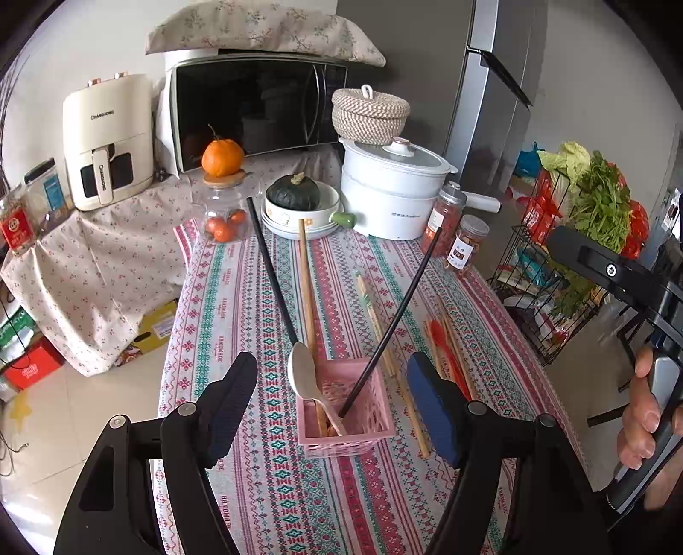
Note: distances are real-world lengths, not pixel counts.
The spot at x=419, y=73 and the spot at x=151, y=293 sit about 101.4 cm from each other.
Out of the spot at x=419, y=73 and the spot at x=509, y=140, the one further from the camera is the spot at x=509, y=140.
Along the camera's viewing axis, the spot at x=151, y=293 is 58.8 cm out.
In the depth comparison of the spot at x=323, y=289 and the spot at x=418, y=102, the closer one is the spot at x=323, y=289.
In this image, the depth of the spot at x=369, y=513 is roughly 20.4 cm.
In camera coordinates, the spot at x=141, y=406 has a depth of 51.1 cm.
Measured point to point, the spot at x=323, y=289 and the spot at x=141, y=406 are 59.6 cm apart.
